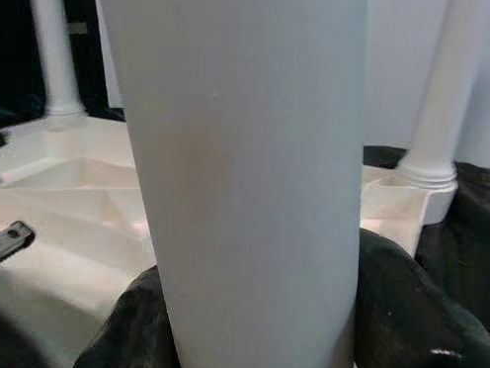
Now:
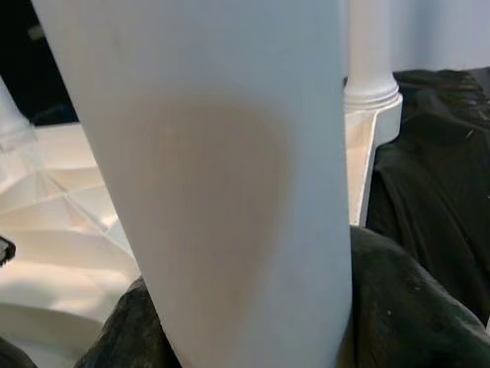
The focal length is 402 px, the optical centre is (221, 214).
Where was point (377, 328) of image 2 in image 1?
on the gripper
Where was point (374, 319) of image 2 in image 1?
on the gripper
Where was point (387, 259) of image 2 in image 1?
on the gripper
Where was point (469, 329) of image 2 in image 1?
on the gripper
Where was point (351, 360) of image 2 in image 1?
on the gripper
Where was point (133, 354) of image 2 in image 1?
on the gripper
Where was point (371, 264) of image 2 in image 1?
on the gripper
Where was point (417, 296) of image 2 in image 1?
on the gripper
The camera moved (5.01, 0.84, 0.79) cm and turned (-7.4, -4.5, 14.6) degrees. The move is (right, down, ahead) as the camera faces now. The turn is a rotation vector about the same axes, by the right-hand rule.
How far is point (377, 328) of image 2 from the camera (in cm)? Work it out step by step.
In image 1: it moves with the camera, so can't triangulate
Depth by eye ≈ 6.1 cm
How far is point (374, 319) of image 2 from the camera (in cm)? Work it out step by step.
In image 1: it moves with the camera, so can't triangulate
Depth by eye ≈ 6.2 cm
